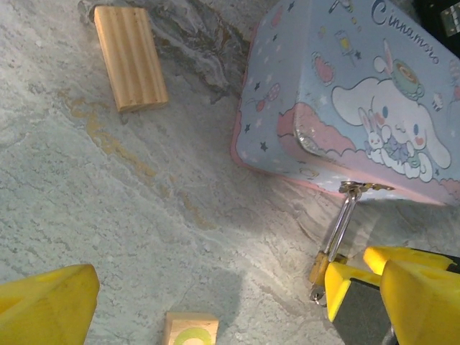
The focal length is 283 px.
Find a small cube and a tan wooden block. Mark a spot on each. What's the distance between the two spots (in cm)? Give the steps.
Small cube: at (190, 330), depth ≈ 16.6 cm
Tan wooden block: at (131, 57), depth ≈ 16.6 cm
Difference in the image plane ≈ 16.5 cm
Depth difference = 16.6 - 16.6 = 0.0 cm
Total distance = √(difference in the image plane² + depth difference²) = √(16.5² + 0.0²) = 16.5 cm
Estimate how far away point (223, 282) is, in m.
0.20
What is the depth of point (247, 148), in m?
0.19
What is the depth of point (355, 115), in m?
0.17
